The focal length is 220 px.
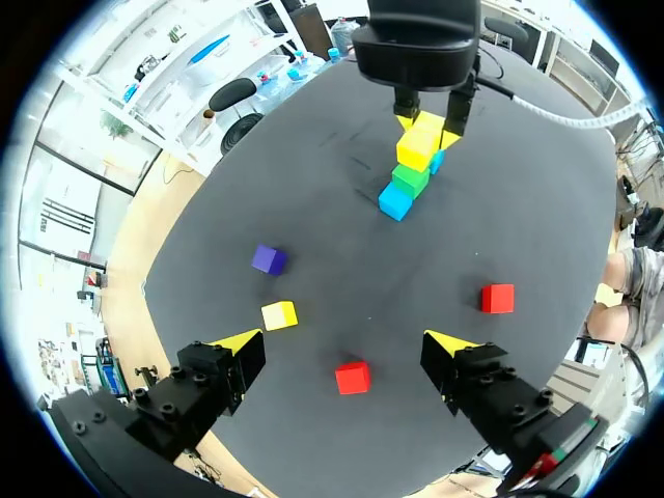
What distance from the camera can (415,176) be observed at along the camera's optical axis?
0.207m

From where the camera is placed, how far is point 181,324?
1.065 ft

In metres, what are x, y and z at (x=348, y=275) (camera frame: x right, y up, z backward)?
(0.007, -0.026, -0.263)

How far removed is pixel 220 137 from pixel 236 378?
161.4 cm

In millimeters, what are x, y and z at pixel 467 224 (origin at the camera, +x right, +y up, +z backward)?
(154, 36, -236)

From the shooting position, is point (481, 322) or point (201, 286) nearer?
point (481, 322)

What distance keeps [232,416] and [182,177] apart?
2246 mm

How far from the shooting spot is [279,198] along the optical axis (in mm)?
313

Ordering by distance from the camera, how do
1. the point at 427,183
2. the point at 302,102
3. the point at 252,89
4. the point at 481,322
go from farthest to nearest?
the point at 252,89
the point at 302,102
the point at 427,183
the point at 481,322

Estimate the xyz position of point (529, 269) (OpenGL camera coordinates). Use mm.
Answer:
(238, -20, -201)

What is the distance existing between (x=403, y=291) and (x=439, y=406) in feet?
0.511

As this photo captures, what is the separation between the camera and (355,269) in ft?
0.859

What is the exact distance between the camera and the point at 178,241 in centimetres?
36.5

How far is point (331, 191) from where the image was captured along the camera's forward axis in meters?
0.293

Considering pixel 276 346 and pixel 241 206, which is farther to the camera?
pixel 241 206

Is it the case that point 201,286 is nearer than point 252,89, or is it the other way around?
point 201,286

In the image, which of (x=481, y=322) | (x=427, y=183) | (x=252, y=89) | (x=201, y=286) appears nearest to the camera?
(x=481, y=322)

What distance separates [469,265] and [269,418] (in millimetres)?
352

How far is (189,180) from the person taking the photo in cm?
160.5

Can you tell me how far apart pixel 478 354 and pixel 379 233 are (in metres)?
0.210

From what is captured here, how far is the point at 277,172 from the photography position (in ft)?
1.070

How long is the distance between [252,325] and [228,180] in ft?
0.871

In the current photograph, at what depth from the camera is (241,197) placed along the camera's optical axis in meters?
0.335
